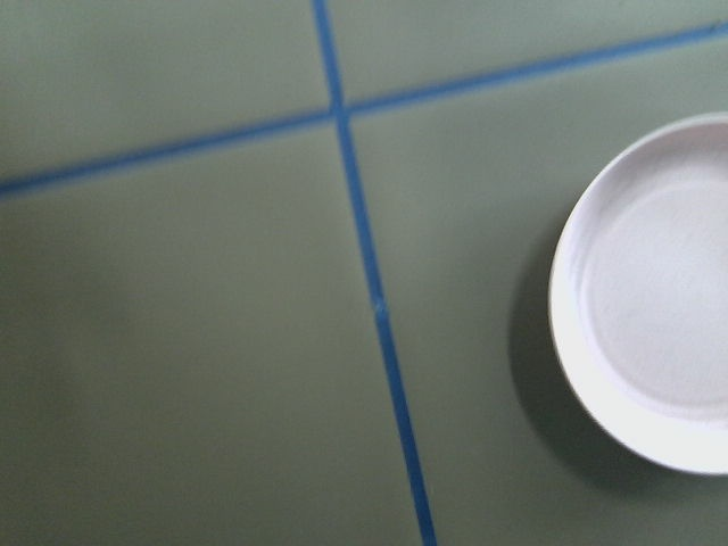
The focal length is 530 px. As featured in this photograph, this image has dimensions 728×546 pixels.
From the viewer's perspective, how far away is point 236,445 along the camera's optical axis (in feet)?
1.214

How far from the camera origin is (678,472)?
1.214ft

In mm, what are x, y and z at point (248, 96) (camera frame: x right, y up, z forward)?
(-80, 125, 367)

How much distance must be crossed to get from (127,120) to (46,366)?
0.597 ft

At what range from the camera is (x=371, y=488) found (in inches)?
14.56

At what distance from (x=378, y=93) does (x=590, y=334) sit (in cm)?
22.2

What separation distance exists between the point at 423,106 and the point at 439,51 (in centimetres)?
3.9

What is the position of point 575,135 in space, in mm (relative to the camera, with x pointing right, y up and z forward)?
(146, 98, 368)

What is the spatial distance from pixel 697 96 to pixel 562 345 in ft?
0.657

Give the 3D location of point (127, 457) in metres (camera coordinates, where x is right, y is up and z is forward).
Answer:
(-0.166, -0.127, 0.370)

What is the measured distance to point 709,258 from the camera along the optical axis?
36.6cm

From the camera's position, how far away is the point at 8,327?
0.370 meters

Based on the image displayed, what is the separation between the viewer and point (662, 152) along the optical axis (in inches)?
14.33

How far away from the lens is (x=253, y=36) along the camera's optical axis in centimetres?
36.5

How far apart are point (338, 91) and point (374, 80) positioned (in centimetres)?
2.6

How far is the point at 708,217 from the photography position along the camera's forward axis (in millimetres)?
366

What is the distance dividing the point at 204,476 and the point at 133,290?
0.139 m

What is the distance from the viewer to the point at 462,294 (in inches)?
14.52
